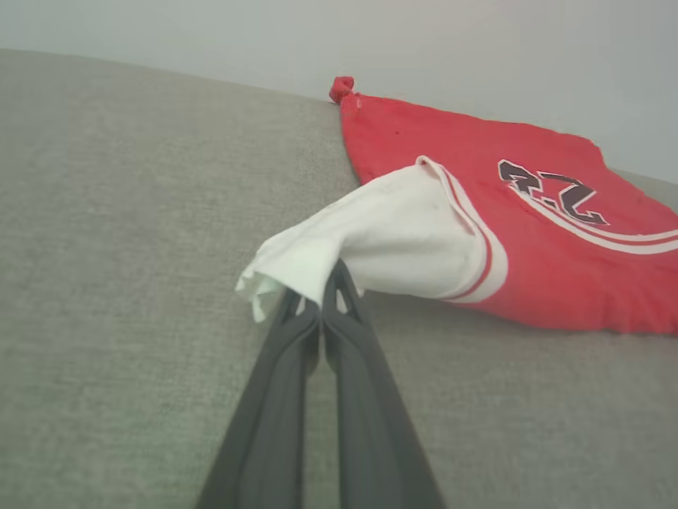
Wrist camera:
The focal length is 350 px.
> What is the distance between the camera and the point at (303, 330) in inches?
Its depth is about 3.0in.
> Could you estimate how far the point at (672, 167) is from the camera in inches?
25.5in from the camera.
> the point at (108, 80) or the point at (152, 261) nearer to camera
Closer: the point at (152, 261)
> In this picture, how far from the camera is the point at (460, 145) in inches?
It's about 13.3in away.
> quick q: the point at (641, 219) under 20in from the cam? Reply YES or NO.
YES
> So is the point at (191, 405) further from the camera than 10in, would you say? Reply YES or NO.
NO
> how far is the point at (460, 145) from the point at (303, 330) in real life
In inches, please.
Roughly 12.5in in a straight line.
> Checking: how far is the point at (672, 167) from the point at (108, 80) in inches?
They're about 36.5in apart.
